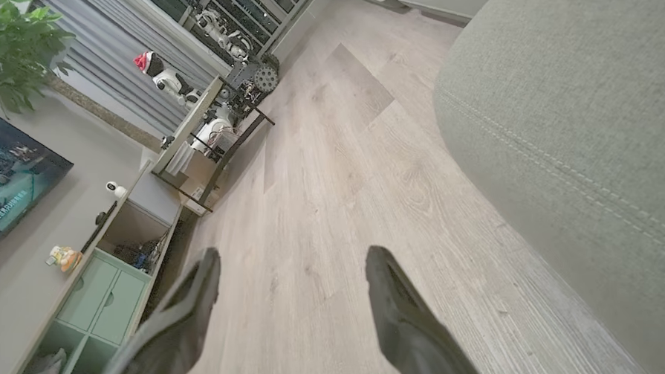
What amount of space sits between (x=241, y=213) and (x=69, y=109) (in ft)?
6.562

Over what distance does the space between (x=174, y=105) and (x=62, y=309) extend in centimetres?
255.9

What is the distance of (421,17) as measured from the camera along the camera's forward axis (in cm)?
157.4

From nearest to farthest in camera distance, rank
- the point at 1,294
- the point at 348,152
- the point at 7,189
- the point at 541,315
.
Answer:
the point at 541,315, the point at 348,152, the point at 1,294, the point at 7,189

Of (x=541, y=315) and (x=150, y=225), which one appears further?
(x=150, y=225)

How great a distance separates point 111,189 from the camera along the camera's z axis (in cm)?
246.2

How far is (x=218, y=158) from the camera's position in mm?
2841

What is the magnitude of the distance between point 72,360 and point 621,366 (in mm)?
1752

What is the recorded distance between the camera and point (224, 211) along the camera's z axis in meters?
2.139

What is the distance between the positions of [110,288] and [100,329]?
216 millimetres

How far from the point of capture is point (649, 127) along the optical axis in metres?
0.219

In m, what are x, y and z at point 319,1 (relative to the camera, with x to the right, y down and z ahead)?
(-0.127, -1.775, 3.609)

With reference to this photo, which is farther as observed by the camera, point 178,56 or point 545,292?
point 178,56

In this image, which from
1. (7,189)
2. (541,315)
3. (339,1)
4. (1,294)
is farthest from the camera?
(339,1)

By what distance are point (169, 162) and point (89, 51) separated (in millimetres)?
1837

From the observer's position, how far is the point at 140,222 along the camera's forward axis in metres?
2.195

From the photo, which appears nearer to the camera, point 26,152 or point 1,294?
point 1,294

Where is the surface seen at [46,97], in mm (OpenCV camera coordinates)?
(-2232, -703, 2664)

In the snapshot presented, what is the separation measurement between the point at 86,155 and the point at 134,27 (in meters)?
1.508

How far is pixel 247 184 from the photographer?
211.7 centimetres

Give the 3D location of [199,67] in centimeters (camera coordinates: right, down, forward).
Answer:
(-132.3, -119.0, 360.4)

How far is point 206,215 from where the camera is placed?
95.36 inches

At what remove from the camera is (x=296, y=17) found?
12.298ft
